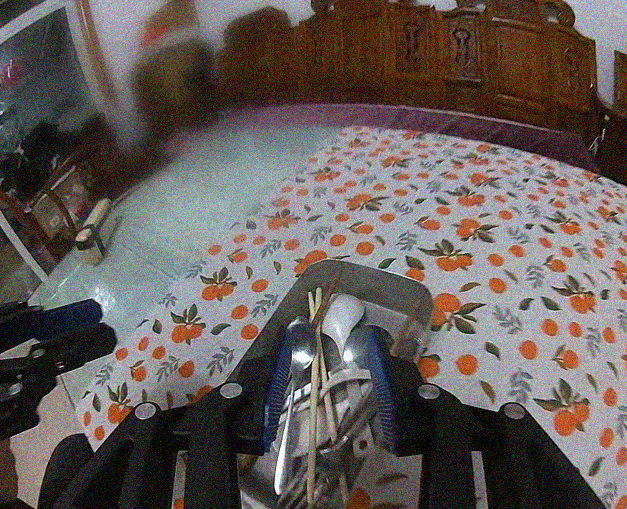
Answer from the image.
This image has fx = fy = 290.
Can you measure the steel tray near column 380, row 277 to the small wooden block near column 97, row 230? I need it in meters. about 0.595 m
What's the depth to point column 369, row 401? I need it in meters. about 0.197 m
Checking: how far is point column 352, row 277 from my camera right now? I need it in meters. about 0.270 m
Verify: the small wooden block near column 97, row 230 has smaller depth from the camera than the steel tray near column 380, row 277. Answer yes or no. no
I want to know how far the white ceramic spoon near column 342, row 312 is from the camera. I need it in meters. about 0.258 m
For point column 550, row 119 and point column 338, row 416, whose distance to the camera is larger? point column 550, row 119
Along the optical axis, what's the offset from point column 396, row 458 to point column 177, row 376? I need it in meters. about 0.094 m
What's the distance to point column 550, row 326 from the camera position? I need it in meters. about 0.212 m
